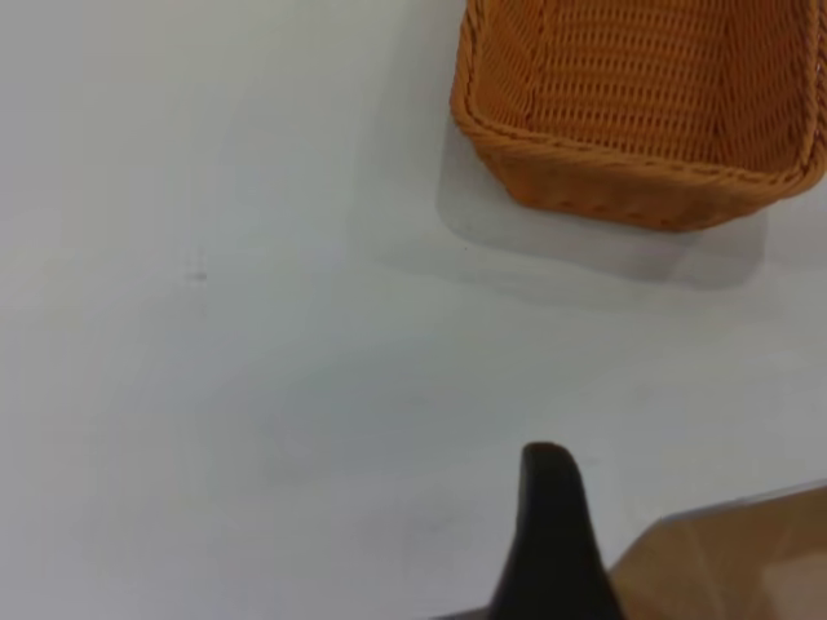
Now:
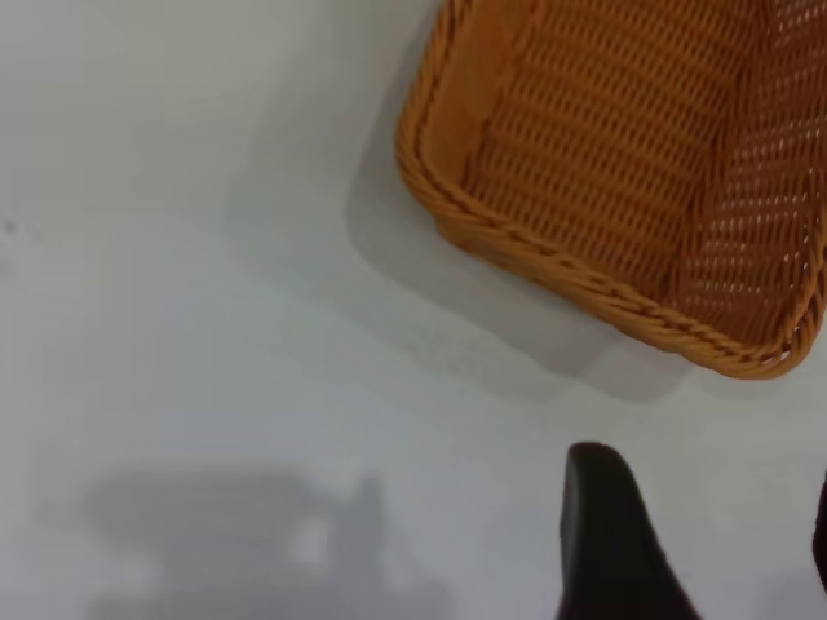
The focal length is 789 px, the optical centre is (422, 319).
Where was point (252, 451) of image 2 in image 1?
[410, 390]
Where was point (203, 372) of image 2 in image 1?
[359, 342]
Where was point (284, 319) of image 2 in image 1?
[410, 292]
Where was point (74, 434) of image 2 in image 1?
[275, 405]
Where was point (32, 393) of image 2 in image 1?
[240, 383]
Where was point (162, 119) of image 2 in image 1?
[290, 182]
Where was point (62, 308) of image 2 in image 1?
[249, 321]
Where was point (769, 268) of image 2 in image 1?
[782, 130]
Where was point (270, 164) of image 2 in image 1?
[374, 191]
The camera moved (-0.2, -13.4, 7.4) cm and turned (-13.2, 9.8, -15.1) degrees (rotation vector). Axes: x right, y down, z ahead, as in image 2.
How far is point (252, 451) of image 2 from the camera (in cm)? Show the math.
In image 1: (410, 390)
Lens distortion: small
With the camera's turn undone = (410, 390) rotated by (13.2, -9.8, 15.1) degrees = (279, 185)
Disparity in y = 185 - 451 = -266 px
Pixels from centre = 185 - 319 = -134 px
Depth = (focal length × move down - pixels from centre × move ahead) / disparity = (789 × (-13.4) - (-134) × 7.4) / (-266) = (-10572.6 - (-991.6)) / (-266) = -9581 / (-266) = 36.0 cm
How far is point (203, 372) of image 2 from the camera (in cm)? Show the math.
In image 1: (359, 342)
Lens distortion: small
With the camera's turn undone = (359, 342) rotated by (13.2, -9.8, 15.1) degrees = (239, 121)
Disparity in y = 121 - 372 = -251 px
Pixels from centre = 121 - 319 = -198 px
Depth = (focal length × move down - pixels from centre × move ahead) / disparity = (789 × (-13.4) - (-198) × 7.4) / (-251) = (-10572.6 - (-1465.2)) / (-251) = -9107.4 / (-251) = 36.3 cm
